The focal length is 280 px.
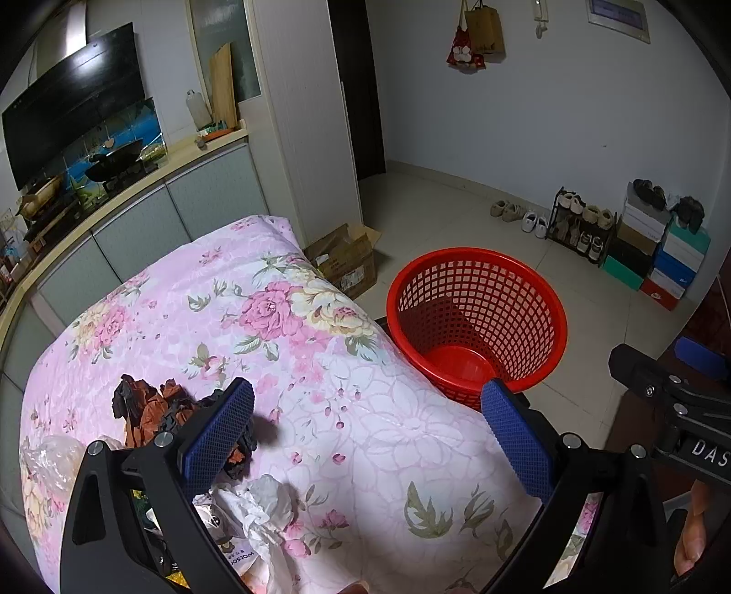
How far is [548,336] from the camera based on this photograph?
0.907 feet

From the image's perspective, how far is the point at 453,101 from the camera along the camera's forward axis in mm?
1508

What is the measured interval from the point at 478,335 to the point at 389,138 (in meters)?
2.263

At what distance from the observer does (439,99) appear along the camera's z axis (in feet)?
5.167

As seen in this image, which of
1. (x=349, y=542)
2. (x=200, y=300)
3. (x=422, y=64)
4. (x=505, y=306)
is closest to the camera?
(x=349, y=542)

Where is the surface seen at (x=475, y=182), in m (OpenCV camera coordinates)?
(0.825, -0.900, 1.833)

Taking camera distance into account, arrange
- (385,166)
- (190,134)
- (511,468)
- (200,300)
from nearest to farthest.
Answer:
(511,468)
(200,300)
(190,134)
(385,166)

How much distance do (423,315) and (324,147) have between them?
0.852 metres

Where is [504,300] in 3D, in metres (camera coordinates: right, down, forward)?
(0.196, -0.005, 0.362)

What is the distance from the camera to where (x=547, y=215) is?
148.8 cm

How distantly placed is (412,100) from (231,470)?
91.60 inches

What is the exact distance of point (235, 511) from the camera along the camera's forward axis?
0.138 metres

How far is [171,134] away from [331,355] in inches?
63.89

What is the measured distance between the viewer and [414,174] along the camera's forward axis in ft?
7.210

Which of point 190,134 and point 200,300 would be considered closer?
point 200,300

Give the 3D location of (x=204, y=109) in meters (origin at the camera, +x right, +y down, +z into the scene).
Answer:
(-0.830, -1.011, 1.028)

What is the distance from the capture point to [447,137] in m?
1.766

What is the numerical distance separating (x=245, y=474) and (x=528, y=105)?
1.980 metres

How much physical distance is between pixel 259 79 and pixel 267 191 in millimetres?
528

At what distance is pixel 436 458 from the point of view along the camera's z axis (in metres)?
0.169

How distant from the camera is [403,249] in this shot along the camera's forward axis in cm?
147.7

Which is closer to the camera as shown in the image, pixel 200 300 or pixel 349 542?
pixel 349 542

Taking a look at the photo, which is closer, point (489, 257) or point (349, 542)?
point (349, 542)
